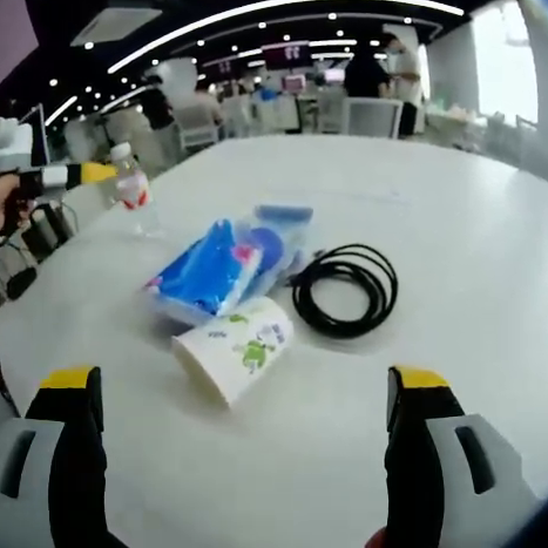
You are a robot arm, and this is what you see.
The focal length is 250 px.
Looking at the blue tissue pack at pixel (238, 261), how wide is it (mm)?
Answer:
~92 mm
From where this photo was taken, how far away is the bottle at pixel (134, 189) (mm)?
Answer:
~361 mm
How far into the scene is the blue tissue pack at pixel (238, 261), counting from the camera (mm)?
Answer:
~283 mm
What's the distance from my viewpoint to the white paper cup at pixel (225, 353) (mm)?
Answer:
~155 mm
